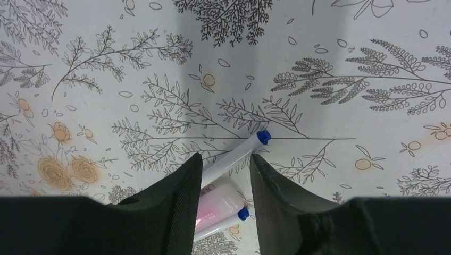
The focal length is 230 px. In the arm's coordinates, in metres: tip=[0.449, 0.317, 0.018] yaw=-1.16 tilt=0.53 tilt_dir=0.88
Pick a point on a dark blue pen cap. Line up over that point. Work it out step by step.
Dark blue pen cap: pixel (264, 135)
Going straight down, the gripper lands at: (230, 150)
Error right in the image ~ 0.023 m
Error up in the image ~ 0.015 m
Image right, in the arm's axes = (cos(yaw), sin(yaw)) = (cos(-1.16), sin(-1.16)) = (0.399, -0.917)
Image up, in the arm's axes = (-sin(yaw), cos(yaw)) = (0.917, 0.399)
Move = error right * image right + error up * image up = 0.023 * (0.399, -0.917) + 0.015 * (0.917, 0.399) = (0.023, -0.015) m
New position = tip + move = (0.449, 0.317) + (0.023, -0.015) = (0.472, 0.302) m
Distance to move = sqrt(0.023**2 + (-0.015)**2) = 0.027 m
Lined up already (within 0.02 m)? 0.027 >= 0.02, so no
